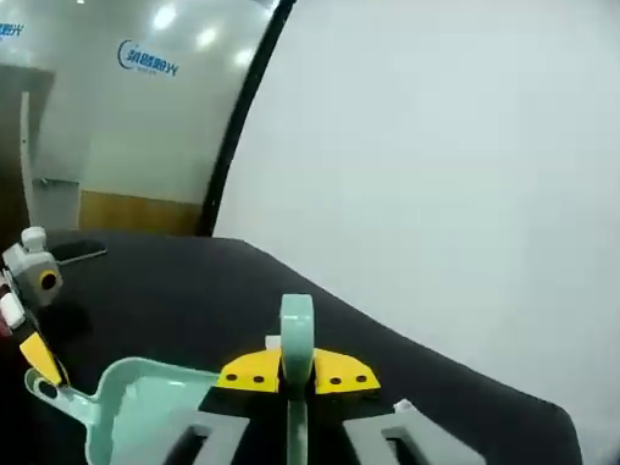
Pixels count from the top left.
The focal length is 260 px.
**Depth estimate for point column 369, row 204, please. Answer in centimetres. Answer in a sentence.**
In this image, the depth of point column 369, row 204 is roughly 63.8cm.

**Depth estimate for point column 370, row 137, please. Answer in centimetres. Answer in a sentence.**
In this image, the depth of point column 370, row 137 is roughly 63.8cm.

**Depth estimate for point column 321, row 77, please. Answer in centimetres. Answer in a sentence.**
In this image, the depth of point column 321, row 77 is roughly 73.8cm.

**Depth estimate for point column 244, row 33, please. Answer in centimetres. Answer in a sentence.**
In this image, the depth of point column 244, row 33 is roughly 79.6cm.

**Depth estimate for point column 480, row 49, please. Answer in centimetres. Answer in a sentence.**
In this image, the depth of point column 480, row 49 is roughly 43.1cm.

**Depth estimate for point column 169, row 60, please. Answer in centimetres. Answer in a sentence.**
In this image, the depth of point column 169, row 60 is roughly 64.7cm.

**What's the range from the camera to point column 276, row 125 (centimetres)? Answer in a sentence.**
Seen from the camera, point column 276, row 125 lies at a depth of 84.8cm.

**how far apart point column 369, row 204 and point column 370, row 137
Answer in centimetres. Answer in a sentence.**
A string stretched from point column 369, row 204 to point column 370, row 137 would measure 18.1cm.

